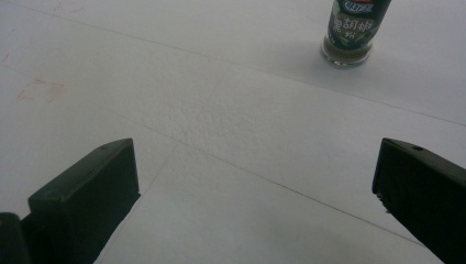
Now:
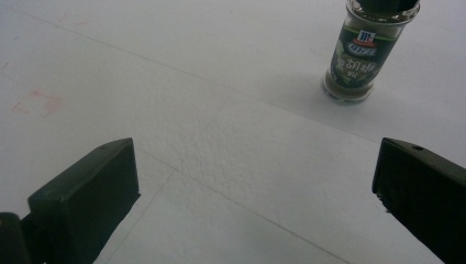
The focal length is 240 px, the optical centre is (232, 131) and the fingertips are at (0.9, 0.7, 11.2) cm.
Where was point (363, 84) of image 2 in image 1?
[361, 44]
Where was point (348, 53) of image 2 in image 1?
[345, 12]
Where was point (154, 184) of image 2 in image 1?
[160, 156]
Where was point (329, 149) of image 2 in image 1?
[330, 111]
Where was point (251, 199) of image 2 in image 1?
[255, 164]
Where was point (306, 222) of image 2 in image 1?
[310, 182]
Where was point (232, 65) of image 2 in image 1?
[229, 39]
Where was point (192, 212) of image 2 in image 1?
[199, 180]
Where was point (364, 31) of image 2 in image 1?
out of view
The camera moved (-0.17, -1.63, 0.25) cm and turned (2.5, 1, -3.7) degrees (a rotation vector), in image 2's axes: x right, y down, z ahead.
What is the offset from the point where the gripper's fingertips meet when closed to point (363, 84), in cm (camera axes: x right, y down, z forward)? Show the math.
Match in image 1: (361, 44)
Lens distortion: small
Without the rotation = (361, 44) rotated by (-2.5, -1, 3.7) degrees = (359, 65)
Disparity in y = 65 − 84 = -19 px
Pixels from centre = 65 − 131 = -66 px
Depth = (focal length × move down − pixels from centre × move ahead) ÷ disparity = (240 × (-1.63) − (-66) × 0.25) ÷ (-19) = (-391.2 − (-16.5)) ÷ (-19) = -374.7 ÷ (-19) = 19.7 cm
Right of the camera = (x − centre x) × depth ÷ focal length = (363 − 232) × 19.7 ÷ 240 = 10.8 cm
Down from the camera = (y − centre y) × depth ÷ focal length = (84 − 131) × 19.7 ÷ 240 = -3.9 cm
From the fingertips = (right, down, depth) − fingertips = (10.8, -3.9, 19.7) − (0.9, 0.7, 11.2) = (9.9, -4.6, 8.5) cm
Between the fingers? no
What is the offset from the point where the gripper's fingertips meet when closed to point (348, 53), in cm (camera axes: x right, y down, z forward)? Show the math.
Match in image 1: (345, 12)
Lens distortion: small
Without the rotation = (345, 12) rotated by (-2.5, -1, 3.7) degrees = (345, 33)
Disparity in y = 33 − 53 = -20 px
Pixels from centre = 33 − 131 = -98 px
Depth = (focal length × move down − pixels from centre × move ahead) ÷ disparity = (240 × (-1.63) − (-98) × 0.25) ÷ (-20) = (-391.2 − (-24.5)) ÷ (-20) = -366.7 ÷ (-20) = 18.3 cm
Right of the camera ≈ 9.0 cm
Down from the camera ≈ -6.0 cm
From the fingertips = (right, down, depth) − fingertips = (9.0, -6.0, 18.3) − (0.9, 0.7, 11.2) = (8.1, -6.7, 7.1) cm
Between the fingers? no
